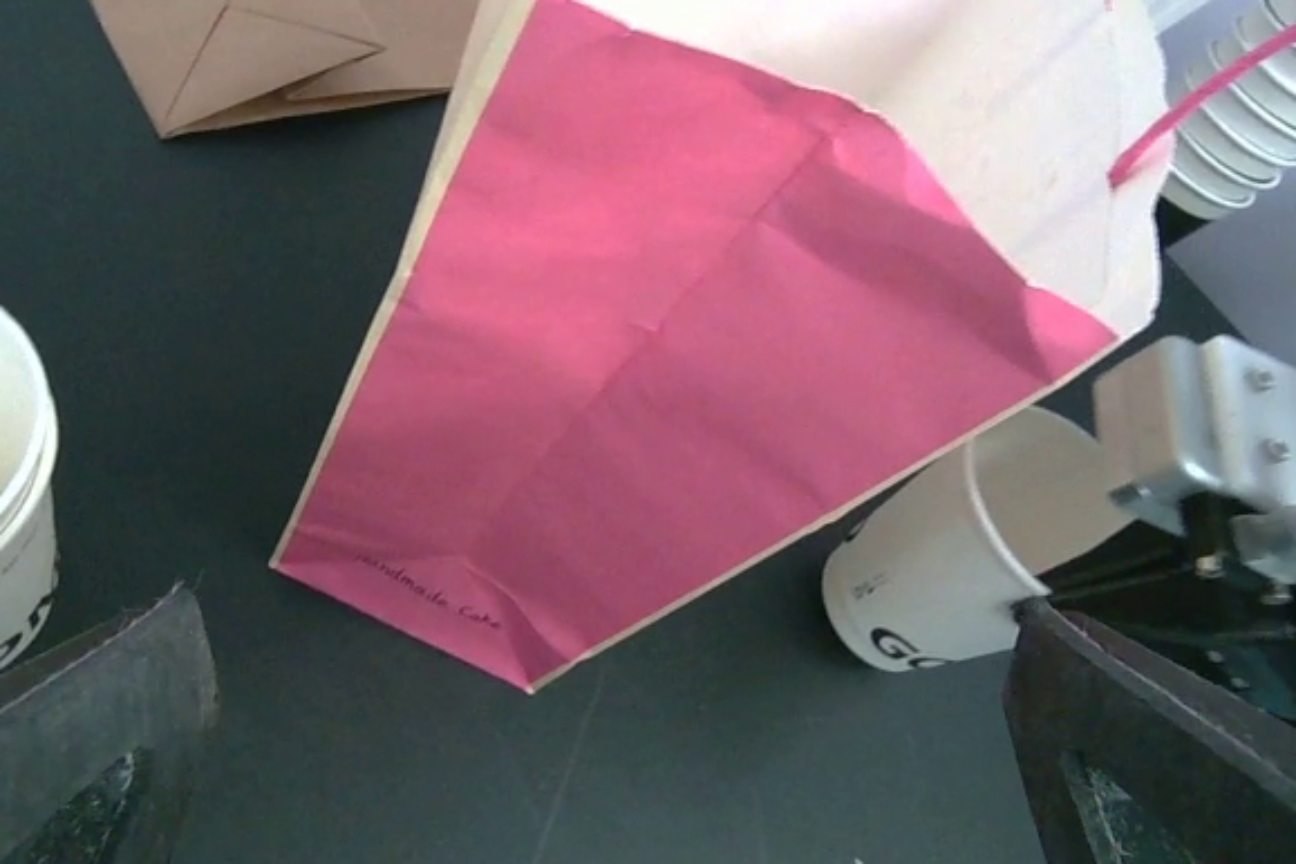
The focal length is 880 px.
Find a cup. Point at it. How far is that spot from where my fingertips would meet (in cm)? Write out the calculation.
Where the fingertips would meet: at (614, 654), depth ~ 9.6 cm
Cup: at (925, 585), depth ~ 32.8 cm
Forward = object depth - fingertip depth = 32.8 - 9.6 = 23.2 cm
Right of the fingertips ~ 11.8 cm
Down from the fingertips ~ 5.5 cm
Straight-line distance = sqrt(forward**2 + right**2 + down**2) = sqrt(23.2**2 + 11.8**2 + 5.5**2) = 26.6 cm
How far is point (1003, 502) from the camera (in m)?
0.346
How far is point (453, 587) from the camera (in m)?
0.309
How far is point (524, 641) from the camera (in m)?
0.314
